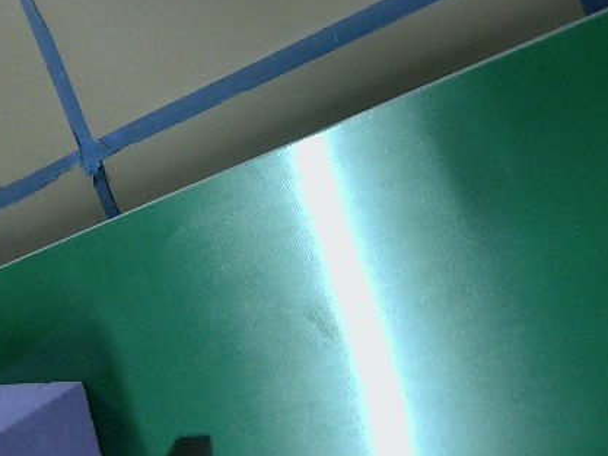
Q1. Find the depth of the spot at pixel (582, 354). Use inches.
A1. 7.9in

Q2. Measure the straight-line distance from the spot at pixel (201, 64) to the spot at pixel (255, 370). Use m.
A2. 0.141m

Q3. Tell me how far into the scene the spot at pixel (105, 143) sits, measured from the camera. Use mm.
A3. 338mm

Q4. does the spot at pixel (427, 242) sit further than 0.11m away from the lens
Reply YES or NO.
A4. YES

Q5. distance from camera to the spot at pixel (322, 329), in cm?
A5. 23.5cm

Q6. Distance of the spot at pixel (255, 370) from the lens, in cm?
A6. 25.1cm

